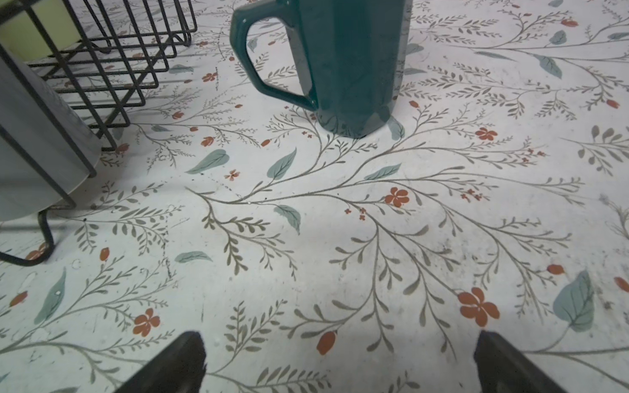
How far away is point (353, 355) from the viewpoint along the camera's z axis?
14.2cm

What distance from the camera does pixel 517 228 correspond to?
0.162 metres

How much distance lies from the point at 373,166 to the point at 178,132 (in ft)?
0.590

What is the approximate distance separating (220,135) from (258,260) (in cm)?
12.4

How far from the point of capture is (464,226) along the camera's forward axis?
0.168 m

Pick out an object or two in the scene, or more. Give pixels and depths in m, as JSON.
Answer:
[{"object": "table", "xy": [377, 225], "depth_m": 0.180}, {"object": "teal mug", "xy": [356, 39], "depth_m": 0.156}]

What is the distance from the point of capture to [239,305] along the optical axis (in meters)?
0.167

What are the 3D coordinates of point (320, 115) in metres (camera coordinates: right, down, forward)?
(0.005, -0.058, 0.216)

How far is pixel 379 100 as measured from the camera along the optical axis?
19.3 cm

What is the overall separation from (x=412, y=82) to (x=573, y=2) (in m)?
0.239

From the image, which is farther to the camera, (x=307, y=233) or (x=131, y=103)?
(x=131, y=103)

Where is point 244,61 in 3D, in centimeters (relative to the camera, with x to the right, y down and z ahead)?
(-3.9, -7.2, 16.3)

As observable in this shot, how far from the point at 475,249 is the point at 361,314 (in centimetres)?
7.5

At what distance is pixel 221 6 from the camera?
0.431m

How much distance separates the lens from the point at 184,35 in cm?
36.8

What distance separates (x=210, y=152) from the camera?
24.5 centimetres

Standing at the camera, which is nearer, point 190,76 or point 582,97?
point 582,97

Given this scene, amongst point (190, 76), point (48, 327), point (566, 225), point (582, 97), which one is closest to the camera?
point (566, 225)
